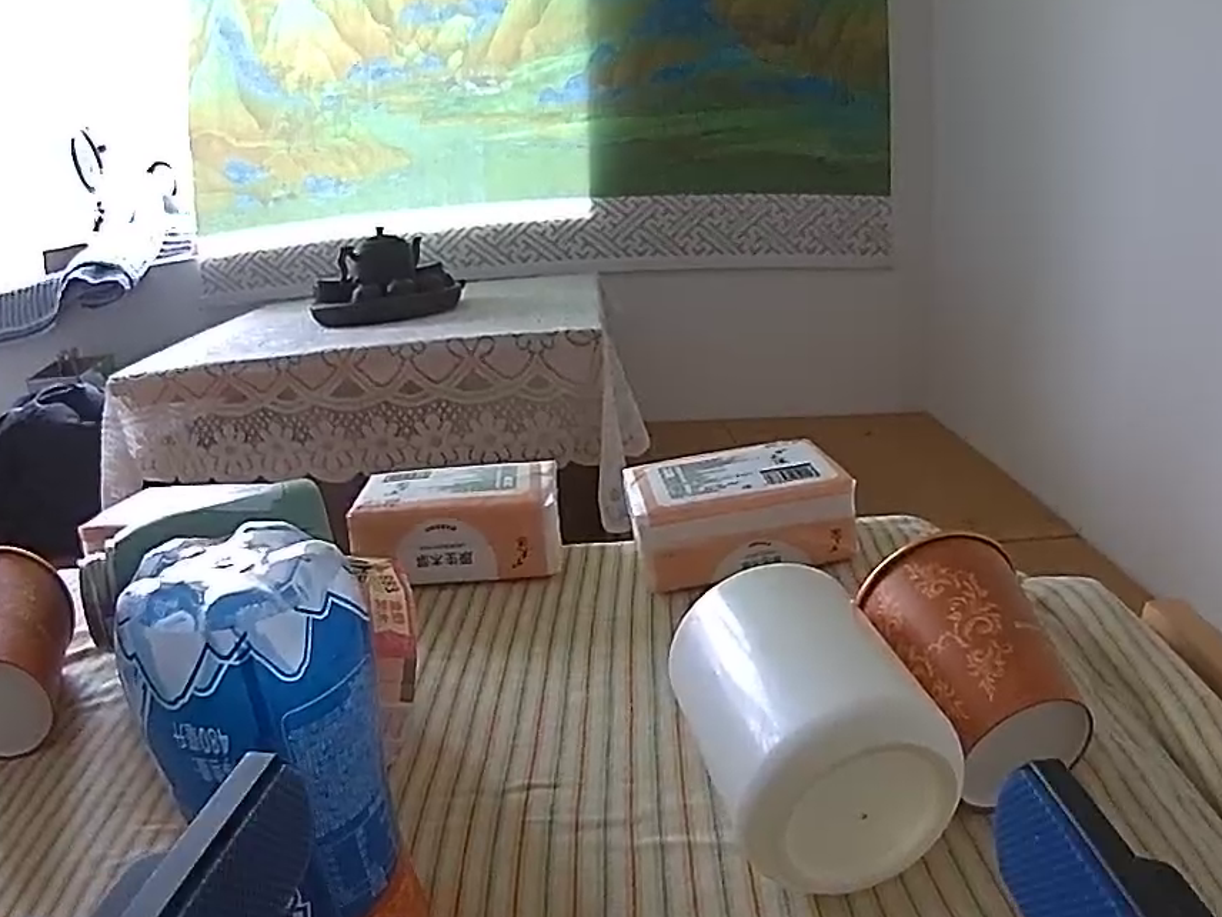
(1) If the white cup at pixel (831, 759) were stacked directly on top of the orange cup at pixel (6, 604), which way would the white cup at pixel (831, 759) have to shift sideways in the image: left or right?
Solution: left
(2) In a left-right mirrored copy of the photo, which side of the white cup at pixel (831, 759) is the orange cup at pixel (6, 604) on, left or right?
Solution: right
